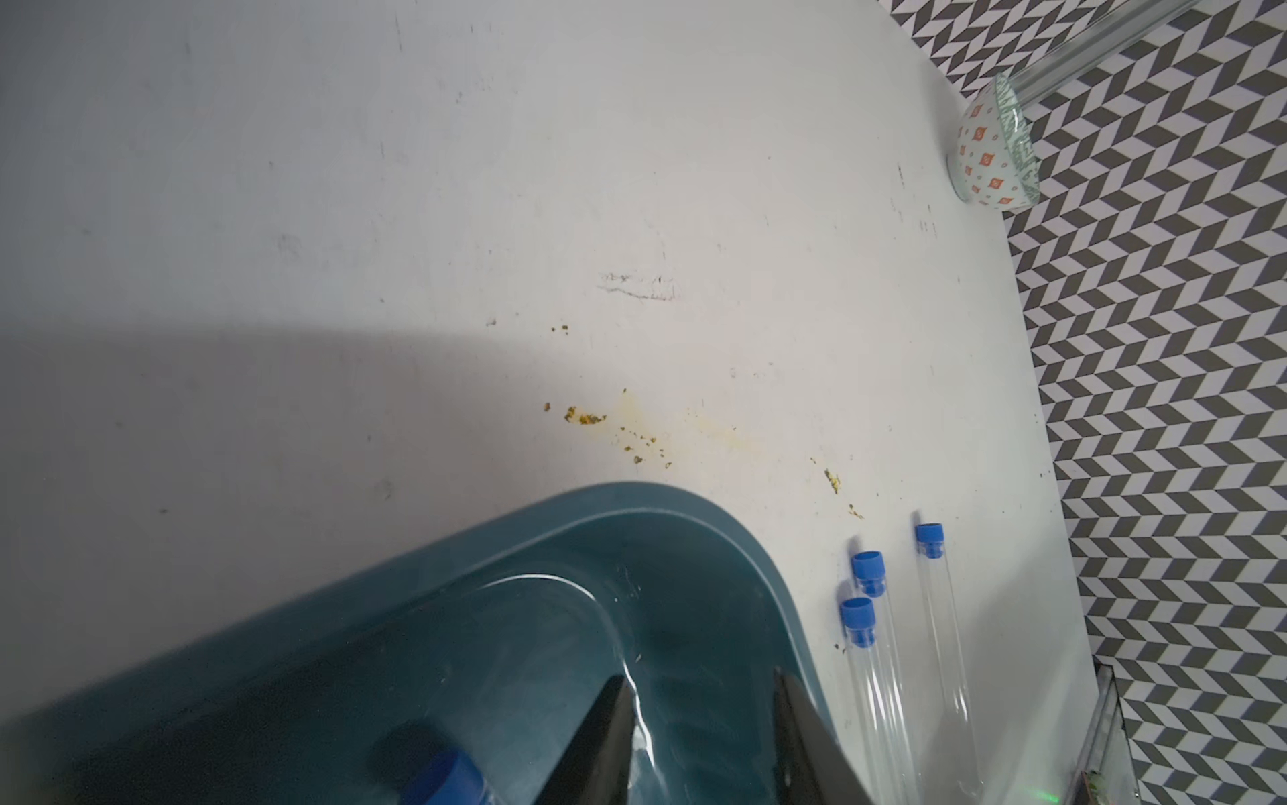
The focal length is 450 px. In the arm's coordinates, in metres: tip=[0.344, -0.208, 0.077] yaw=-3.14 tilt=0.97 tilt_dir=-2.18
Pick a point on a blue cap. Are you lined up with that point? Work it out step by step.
Blue cap: at (869, 563)
Where the gripper would land if lowered vertically: (555, 644)
Gap right in the picture: about 0.170 m
Gap up in the picture: about 0.022 m
Picture right, in the arm's axes = (cos(yaw), sin(yaw)) = (cos(-3.14), sin(-3.14)) = (-1.000, -0.002)
Picture up, in the arm's axes = (-sin(yaw), cos(yaw)) = (0.002, -1.000)
Move = gap right * picture right + gap up * picture up = 0.170 * (-1.000, -0.002) + 0.022 * (0.002, -1.000) = (-0.170, -0.022) m
Goal = tip + move = (0.344, -0.208) + (-0.170, -0.022) = (0.174, -0.230) m
Length of the move = sqrt((-0.170)^2 + (-0.022)^2) = 0.171 m
Lined up (within 0.02 m)? 0.171 >= 0.02, so no
